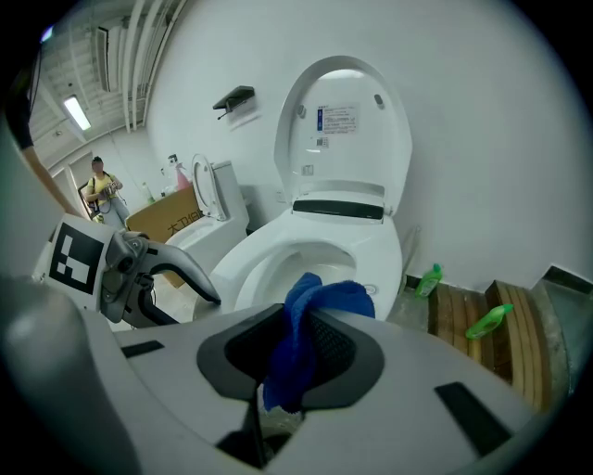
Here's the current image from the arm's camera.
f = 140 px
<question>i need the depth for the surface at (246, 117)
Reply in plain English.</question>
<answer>Relative to the camera, the surface at (246, 117) sits at a depth of 25.7 inches.</answer>
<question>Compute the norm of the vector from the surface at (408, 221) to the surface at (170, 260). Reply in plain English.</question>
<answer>The distance from the surface at (408, 221) to the surface at (170, 260) is 28.6 inches.</answer>
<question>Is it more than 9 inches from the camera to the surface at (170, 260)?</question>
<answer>No</answer>
